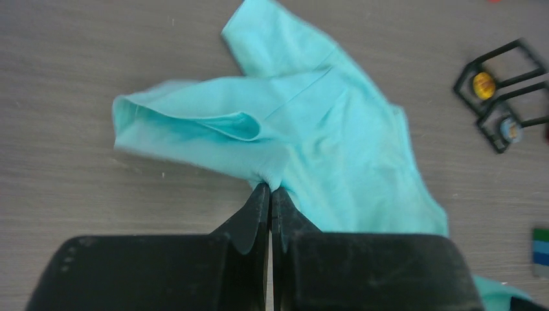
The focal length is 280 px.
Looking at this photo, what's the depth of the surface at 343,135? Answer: Roughly 36.4 centimeters.
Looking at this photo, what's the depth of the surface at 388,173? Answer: Roughly 38.6 centimeters.
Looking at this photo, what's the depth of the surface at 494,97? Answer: Roughly 48.3 centimeters.
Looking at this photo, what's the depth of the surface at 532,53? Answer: Roughly 41.2 centimeters.
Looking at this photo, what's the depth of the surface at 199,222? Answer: Roughly 32.7 centimeters.
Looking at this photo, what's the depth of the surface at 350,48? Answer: Roughly 41.6 centimeters.
